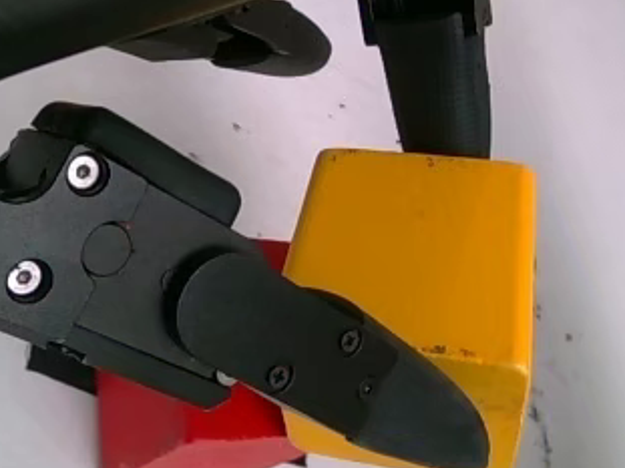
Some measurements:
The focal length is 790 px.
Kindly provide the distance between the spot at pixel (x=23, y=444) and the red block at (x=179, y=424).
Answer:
about 1.8 in
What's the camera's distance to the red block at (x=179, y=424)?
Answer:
about 6.3 in
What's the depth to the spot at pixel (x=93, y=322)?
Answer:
about 3.3 in
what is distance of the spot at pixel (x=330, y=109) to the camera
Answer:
about 11.7 in
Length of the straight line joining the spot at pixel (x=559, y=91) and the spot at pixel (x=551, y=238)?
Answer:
about 3.7 in
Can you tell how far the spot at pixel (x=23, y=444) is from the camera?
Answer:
about 7.2 in
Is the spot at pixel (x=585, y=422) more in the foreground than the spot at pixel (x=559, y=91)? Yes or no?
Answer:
yes
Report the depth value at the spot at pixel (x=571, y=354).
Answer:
about 13.1 in
